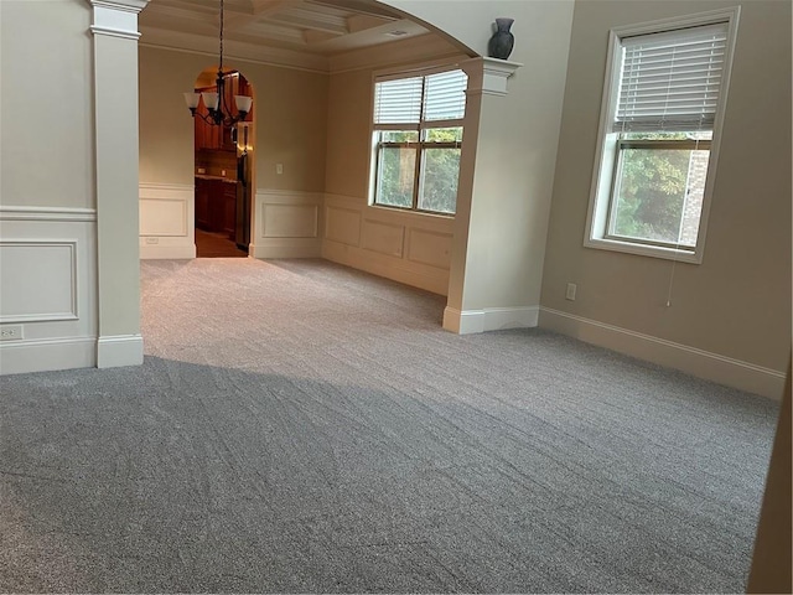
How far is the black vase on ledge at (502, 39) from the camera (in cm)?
466.8
